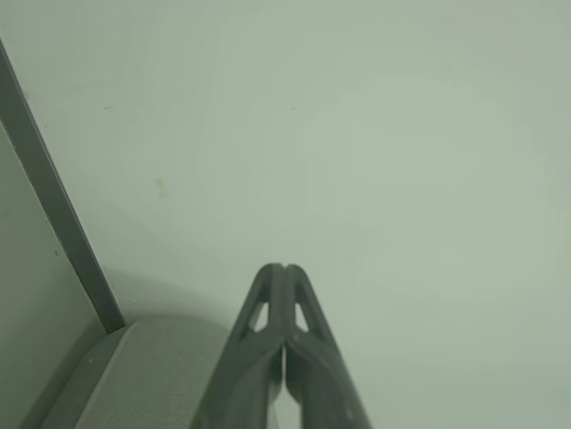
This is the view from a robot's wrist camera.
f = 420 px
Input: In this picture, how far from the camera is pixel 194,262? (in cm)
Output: 70 cm, roughly.
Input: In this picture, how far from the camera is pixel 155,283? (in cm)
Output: 73 cm, roughly.
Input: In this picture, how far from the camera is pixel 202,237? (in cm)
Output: 68 cm, roughly.
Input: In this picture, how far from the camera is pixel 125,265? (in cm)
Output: 72 cm, roughly.
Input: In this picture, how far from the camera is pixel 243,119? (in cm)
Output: 59 cm, roughly.
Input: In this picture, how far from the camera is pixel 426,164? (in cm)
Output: 60 cm, roughly.
